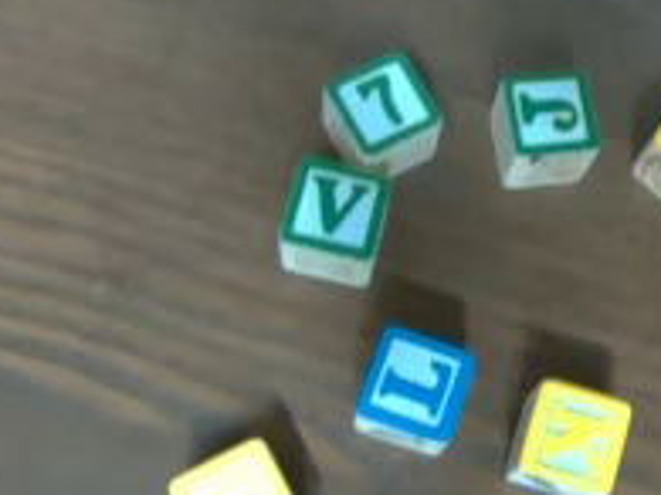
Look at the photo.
### Can you tell how far pixel 157,269 is from the camera? [centimetres]
38.2cm or so.

### Determine the distance from pixel 330,222 to pixel 157,269. [centimetres]
It comes to 6.5cm.

### Need depth of pixel 391,72 from the camera. [centimetres]
It's about 37.0cm away.

### What distance separates pixel 225,113 from pixel 391,72? [centimetres]
approx 6.4cm

### If I drew a straight line from pixel 601,130 to pixel 618,96, how long would it be? [centimetres]
1.6cm or so.

### Guess how far pixel 652,201 is from the lens. [centimetres]
39.0cm or so.

### Distance from camera to pixel 225,113: does it exceed 90cm?
No.

